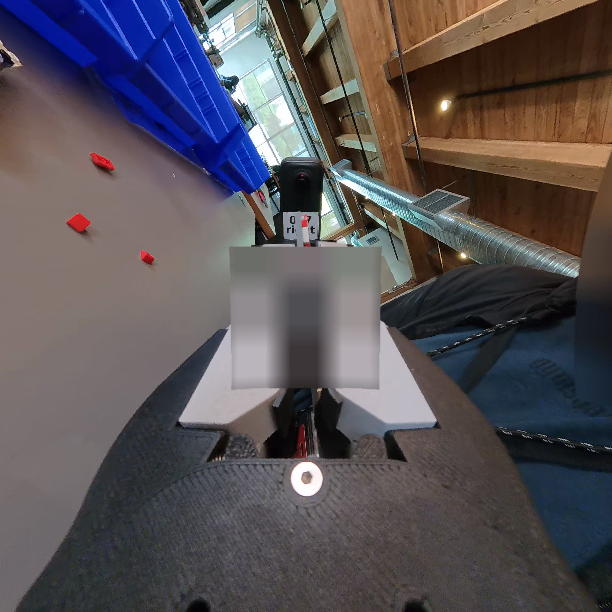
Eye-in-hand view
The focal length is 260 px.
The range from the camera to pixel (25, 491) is 3 in.
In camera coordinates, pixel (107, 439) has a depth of 5 in.
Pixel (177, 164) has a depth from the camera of 15 in.
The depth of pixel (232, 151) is 19 in.
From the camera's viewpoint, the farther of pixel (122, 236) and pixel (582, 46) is pixel (582, 46).
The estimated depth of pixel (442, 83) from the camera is 132 in.
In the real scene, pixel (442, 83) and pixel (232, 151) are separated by 171 in, point to point.
